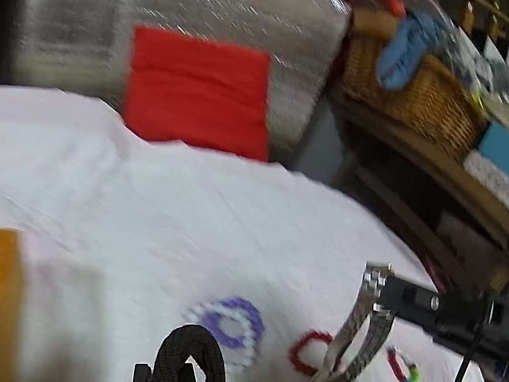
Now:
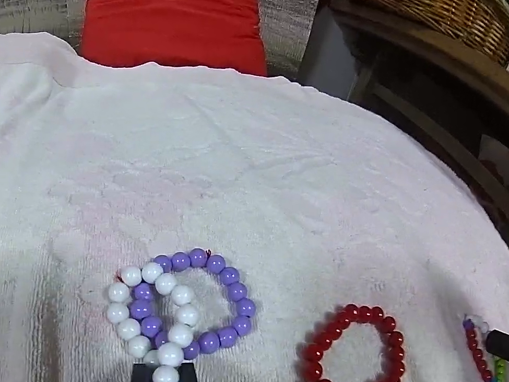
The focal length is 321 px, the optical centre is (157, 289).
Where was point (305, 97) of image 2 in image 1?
[296, 187]
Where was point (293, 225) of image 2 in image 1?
[282, 287]
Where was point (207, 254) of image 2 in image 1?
[241, 299]
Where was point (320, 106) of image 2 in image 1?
[306, 196]
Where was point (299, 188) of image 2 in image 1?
[287, 265]
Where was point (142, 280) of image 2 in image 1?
[212, 308]
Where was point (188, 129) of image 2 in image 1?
[220, 217]
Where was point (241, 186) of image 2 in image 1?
[255, 262]
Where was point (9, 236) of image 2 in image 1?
[132, 275]
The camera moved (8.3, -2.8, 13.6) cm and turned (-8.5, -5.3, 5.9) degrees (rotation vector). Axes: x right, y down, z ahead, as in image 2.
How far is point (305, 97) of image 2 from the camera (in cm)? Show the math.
Same point in image 1: (296, 187)
Lens distortion: too large to triangulate
Depth ≈ 40.7 cm
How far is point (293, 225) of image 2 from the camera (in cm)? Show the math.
Same point in image 1: (282, 287)
Lens distortion: too large to triangulate
Depth ≈ 18.3 cm
